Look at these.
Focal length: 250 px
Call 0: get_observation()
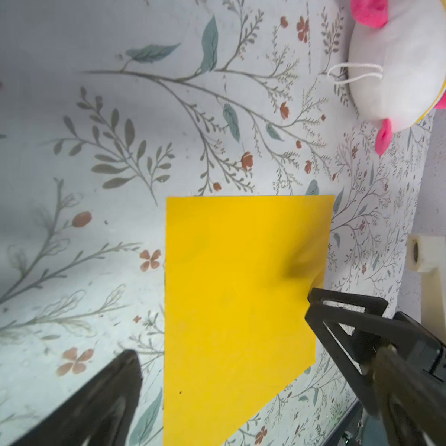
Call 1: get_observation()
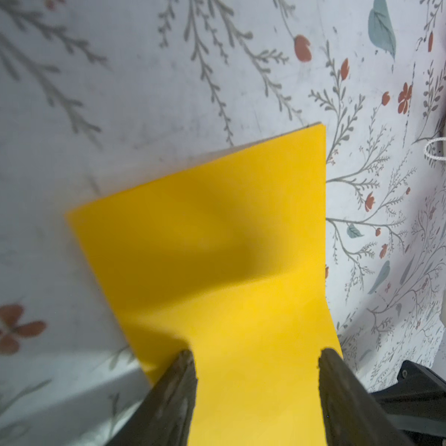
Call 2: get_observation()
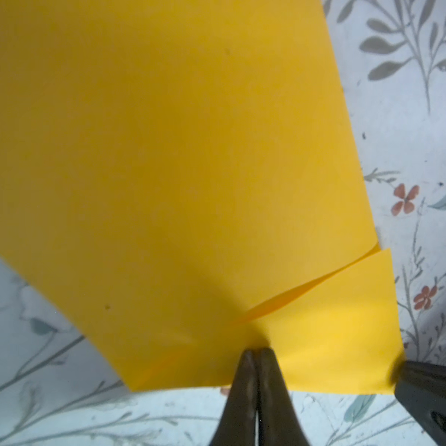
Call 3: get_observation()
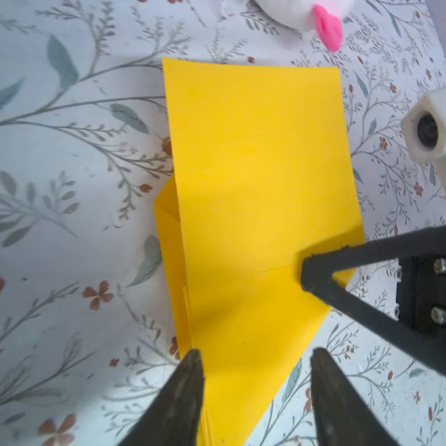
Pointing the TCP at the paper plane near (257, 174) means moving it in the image up.
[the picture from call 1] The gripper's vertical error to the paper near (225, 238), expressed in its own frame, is 1.6 inches up.
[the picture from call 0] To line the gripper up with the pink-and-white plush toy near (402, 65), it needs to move 4.6 inches right.
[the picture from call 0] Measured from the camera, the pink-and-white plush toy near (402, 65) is 7.7 inches away.
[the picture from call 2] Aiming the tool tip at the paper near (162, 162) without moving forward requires 1.0 inches left and 2.8 inches up.
